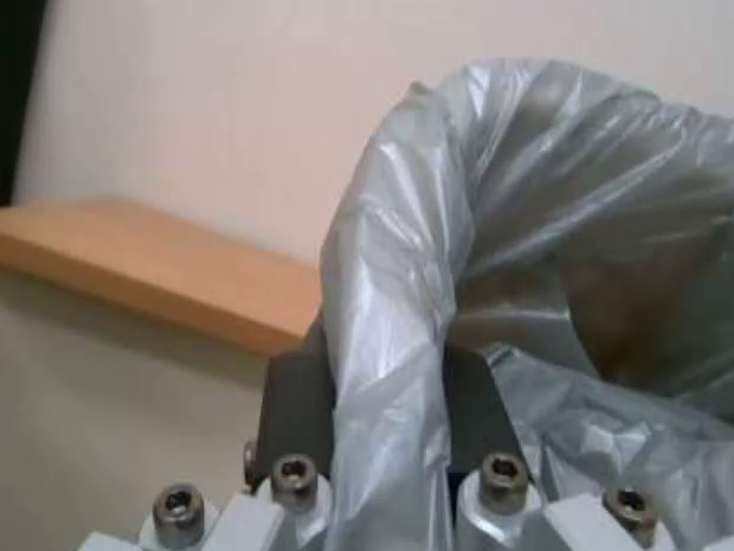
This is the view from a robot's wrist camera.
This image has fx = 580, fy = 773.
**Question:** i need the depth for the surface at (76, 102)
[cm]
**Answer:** approximately 58.0cm

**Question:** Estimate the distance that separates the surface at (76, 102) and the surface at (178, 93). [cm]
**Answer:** approximately 10.4cm

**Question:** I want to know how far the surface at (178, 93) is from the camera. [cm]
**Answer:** approximately 60.1cm

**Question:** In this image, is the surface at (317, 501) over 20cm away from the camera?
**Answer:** no

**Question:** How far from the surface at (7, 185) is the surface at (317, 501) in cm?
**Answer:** approximately 60.1cm

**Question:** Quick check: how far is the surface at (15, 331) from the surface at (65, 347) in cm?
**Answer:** approximately 2.6cm

